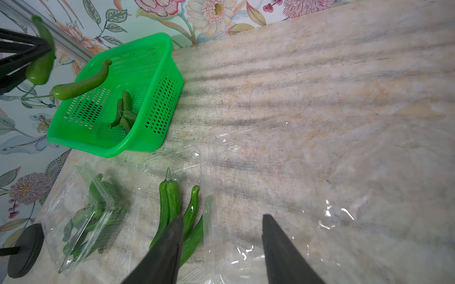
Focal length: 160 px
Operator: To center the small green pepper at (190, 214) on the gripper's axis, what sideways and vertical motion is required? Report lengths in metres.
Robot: Left: 0.051 metres / down: 0.128 metres
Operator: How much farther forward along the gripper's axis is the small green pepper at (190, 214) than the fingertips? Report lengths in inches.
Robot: 4.3 inches
